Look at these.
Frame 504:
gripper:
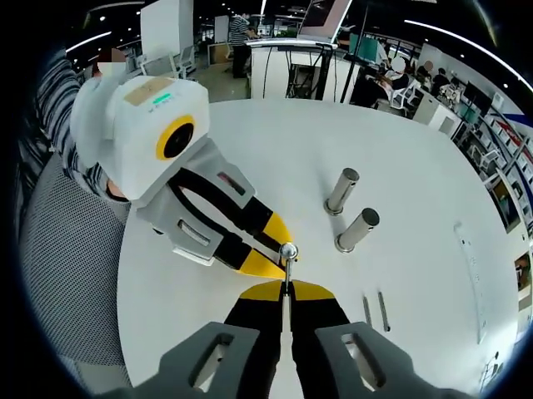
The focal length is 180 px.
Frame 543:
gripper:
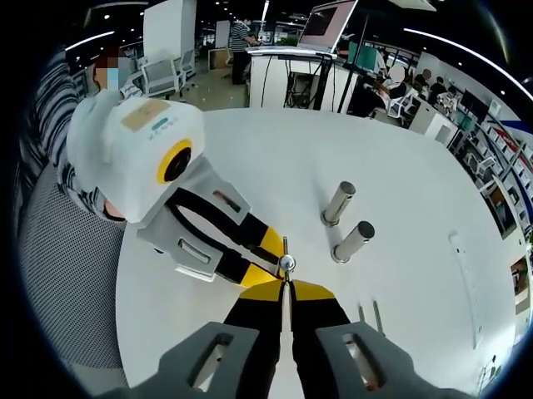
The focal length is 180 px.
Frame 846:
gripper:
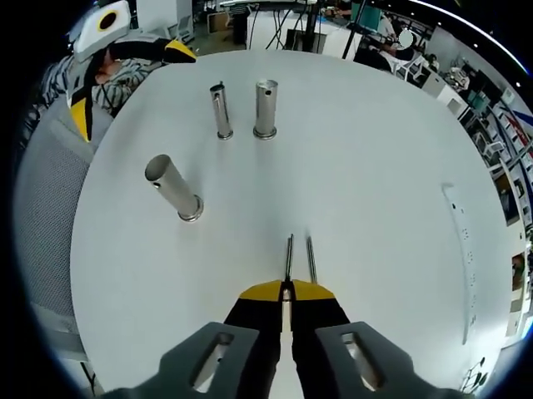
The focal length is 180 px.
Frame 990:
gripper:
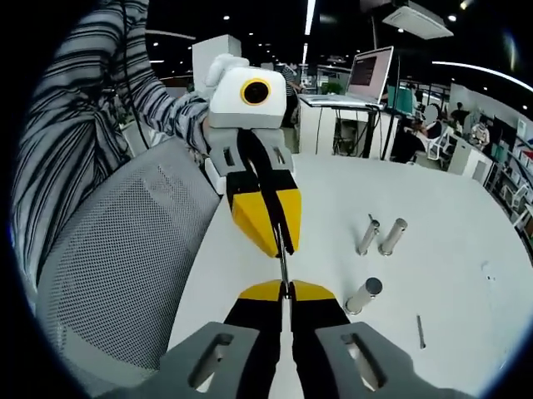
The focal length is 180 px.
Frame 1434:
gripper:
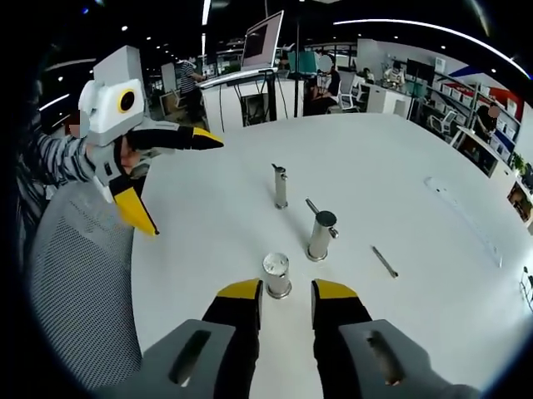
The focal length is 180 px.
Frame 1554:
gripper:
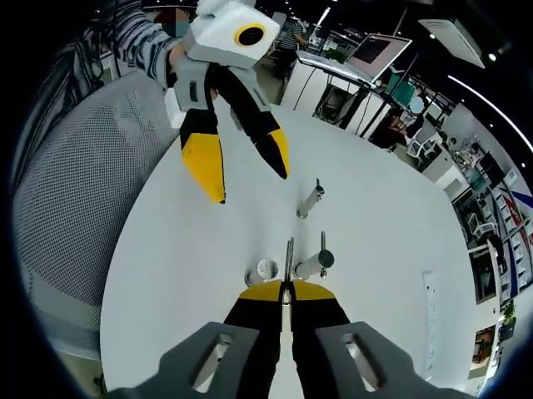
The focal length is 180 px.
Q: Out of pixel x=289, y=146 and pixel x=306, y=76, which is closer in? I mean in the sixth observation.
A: pixel x=289, y=146
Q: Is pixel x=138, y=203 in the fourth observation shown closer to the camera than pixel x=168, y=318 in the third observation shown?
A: nope
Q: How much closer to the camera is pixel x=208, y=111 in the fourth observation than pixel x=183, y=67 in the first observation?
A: 1.46 m
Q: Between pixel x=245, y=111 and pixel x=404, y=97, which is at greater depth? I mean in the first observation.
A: pixel x=404, y=97
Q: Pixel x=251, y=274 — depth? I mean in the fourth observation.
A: approximately 0.22 m
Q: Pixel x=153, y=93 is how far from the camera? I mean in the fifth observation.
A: approximately 2.95 m
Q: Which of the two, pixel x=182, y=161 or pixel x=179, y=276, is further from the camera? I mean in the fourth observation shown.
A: pixel x=182, y=161
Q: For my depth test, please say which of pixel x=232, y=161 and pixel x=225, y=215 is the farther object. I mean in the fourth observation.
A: pixel x=225, y=215
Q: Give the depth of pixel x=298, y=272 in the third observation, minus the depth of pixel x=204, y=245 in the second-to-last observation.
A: -0.08 m
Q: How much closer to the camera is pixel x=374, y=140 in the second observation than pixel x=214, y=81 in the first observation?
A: 2.25 m
